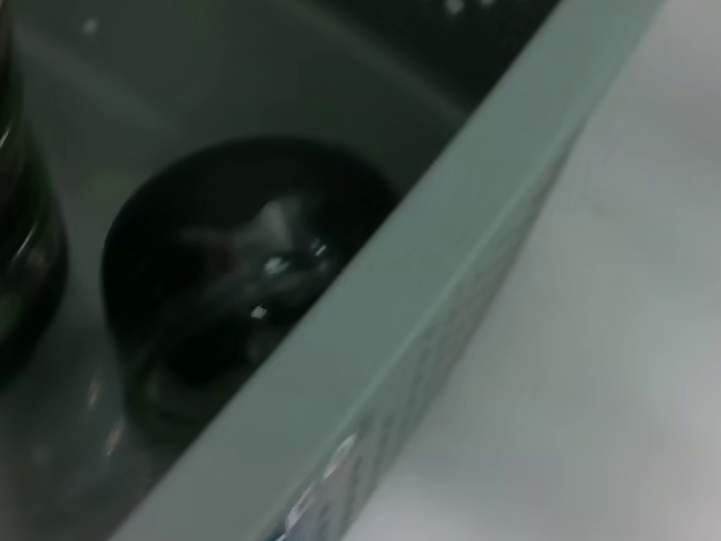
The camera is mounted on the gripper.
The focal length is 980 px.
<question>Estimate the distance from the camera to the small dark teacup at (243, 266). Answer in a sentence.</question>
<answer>It's 20 centimetres away.</answer>
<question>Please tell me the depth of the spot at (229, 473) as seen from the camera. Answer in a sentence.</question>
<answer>I'd say 9 centimetres.</answer>
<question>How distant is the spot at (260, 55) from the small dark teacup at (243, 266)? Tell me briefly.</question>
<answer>14 centimetres or so.</answer>
